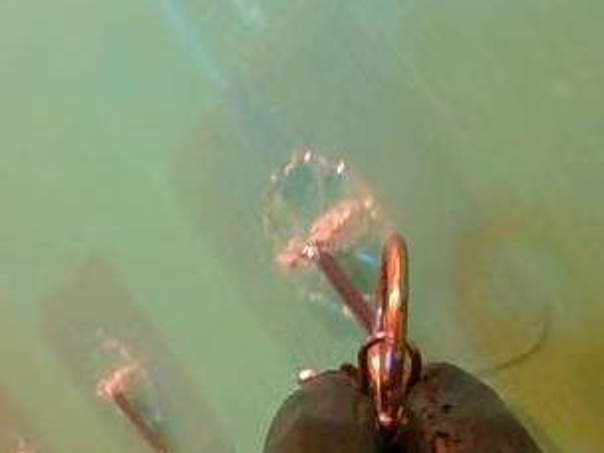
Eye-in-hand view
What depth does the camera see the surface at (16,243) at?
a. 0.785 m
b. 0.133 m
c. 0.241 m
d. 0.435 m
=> c.
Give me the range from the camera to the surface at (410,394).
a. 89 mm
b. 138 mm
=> a.
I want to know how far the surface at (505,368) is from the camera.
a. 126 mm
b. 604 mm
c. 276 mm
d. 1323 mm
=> a.
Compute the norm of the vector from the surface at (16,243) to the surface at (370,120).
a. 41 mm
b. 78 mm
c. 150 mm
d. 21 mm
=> c.
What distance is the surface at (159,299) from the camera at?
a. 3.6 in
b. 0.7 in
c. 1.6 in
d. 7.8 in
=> d.
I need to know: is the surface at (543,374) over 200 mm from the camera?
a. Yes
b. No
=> b.
